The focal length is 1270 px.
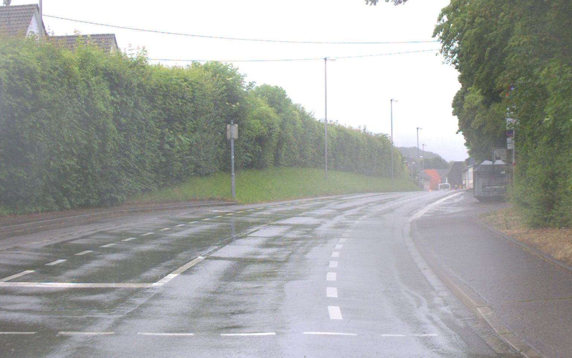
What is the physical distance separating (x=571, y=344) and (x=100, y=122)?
1134 inches

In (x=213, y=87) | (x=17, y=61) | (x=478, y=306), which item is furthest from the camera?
(x=213, y=87)

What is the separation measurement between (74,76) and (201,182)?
15.4m

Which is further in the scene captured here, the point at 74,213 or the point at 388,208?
the point at 74,213

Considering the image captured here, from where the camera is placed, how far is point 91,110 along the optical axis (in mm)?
36732

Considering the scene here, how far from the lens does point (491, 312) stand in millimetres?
12510

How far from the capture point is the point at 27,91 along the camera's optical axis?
3136cm

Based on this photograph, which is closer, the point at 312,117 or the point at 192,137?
the point at 192,137

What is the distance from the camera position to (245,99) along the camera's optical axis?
55.8 meters

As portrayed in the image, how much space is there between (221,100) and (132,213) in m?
13.8

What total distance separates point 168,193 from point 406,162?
114 feet

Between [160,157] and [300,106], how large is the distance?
80.5 feet

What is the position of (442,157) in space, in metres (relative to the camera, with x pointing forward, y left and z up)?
(11.15, -1.38, 0.18)

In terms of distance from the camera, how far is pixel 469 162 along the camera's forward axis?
11061 mm

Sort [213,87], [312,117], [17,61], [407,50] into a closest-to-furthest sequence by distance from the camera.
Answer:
[407,50] < [17,61] < [213,87] < [312,117]

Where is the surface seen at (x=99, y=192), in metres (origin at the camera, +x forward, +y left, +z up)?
(38.75, 5.70, -0.42)

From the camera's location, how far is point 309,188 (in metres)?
64.4

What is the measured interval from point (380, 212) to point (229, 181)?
42.2 meters

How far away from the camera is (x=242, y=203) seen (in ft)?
166

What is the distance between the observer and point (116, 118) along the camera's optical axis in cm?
3887

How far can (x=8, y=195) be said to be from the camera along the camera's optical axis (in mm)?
31350

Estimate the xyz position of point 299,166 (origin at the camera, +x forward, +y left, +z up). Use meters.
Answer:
(74.10, -0.79, 0.73)

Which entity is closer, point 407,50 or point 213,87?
point 407,50
